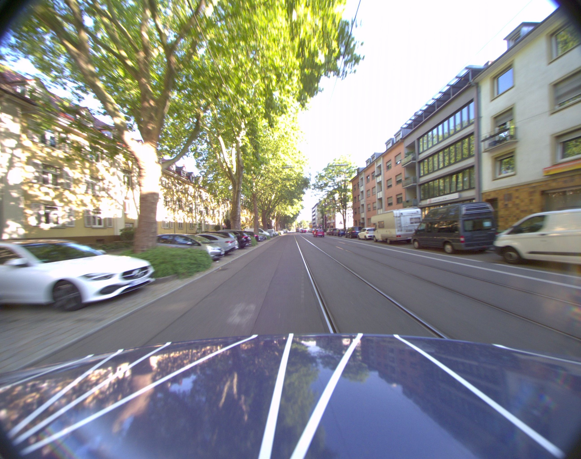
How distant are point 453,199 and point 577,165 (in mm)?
8658

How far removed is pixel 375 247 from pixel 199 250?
12808 millimetres

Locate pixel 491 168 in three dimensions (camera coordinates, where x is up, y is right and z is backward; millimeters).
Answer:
(4988, 15723, -16024)

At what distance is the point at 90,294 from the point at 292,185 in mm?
35150

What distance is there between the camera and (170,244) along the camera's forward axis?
11516 mm

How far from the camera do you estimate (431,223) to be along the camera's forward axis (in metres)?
12.5

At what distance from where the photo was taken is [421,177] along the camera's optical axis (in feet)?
80.8

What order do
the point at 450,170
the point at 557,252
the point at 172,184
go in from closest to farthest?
the point at 557,252 < the point at 450,170 < the point at 172,184

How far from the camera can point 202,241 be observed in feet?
37.1

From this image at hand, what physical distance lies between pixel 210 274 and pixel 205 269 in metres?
0.56

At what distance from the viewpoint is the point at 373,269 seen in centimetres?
766

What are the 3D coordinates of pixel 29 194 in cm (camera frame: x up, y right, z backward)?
(250, -1763, -1375)

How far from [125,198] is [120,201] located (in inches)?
98.5

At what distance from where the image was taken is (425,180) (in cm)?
2361

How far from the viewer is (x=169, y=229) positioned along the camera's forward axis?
29.3 metres

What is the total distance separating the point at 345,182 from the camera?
160 ft

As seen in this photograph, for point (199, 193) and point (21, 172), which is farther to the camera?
point (199, 193)

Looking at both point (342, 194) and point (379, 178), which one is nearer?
point (379, 178)

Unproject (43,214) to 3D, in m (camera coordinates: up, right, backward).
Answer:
(1.24, -17.60, -14.49)

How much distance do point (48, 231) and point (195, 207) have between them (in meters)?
23.0

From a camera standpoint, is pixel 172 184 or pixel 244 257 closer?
pixel 244 257

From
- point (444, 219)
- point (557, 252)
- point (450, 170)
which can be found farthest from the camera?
point (450, 170)

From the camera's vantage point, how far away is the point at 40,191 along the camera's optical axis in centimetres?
1429
